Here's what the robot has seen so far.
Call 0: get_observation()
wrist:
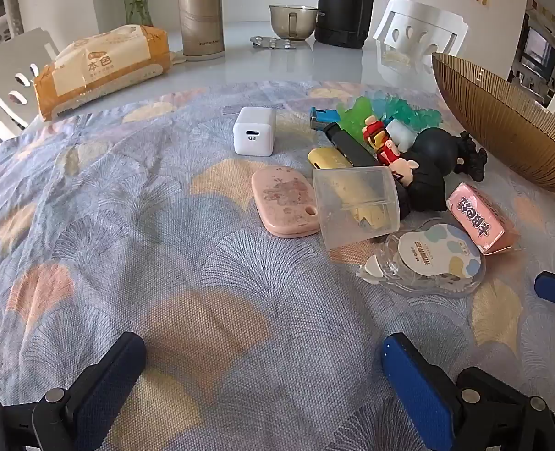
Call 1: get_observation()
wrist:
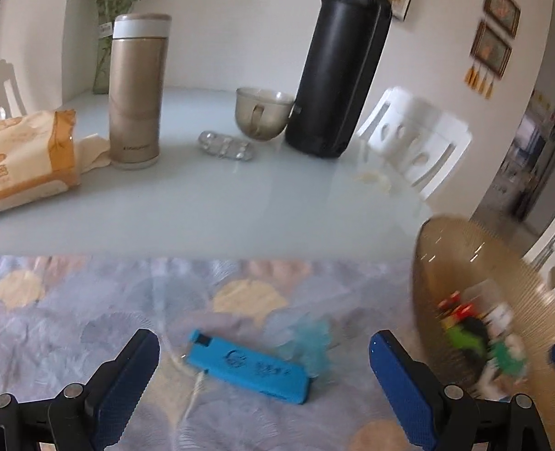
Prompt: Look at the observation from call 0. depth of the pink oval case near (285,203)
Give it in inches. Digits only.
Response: 6

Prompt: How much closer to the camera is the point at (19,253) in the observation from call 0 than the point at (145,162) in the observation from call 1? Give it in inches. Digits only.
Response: 8

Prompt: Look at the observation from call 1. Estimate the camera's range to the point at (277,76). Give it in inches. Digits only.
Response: 32

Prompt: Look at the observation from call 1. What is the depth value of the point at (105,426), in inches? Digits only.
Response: 2

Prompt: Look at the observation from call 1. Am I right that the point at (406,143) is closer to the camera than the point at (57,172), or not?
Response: No

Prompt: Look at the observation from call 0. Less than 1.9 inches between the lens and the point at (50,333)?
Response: No

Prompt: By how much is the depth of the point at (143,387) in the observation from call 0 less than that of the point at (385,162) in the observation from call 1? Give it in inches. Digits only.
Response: 20

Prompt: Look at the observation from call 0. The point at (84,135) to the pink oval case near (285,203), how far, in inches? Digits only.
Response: 9

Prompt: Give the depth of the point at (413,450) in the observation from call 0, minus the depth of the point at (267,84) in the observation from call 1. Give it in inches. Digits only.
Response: -29

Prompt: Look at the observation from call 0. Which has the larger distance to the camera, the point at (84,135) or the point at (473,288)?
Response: point at (84,135)

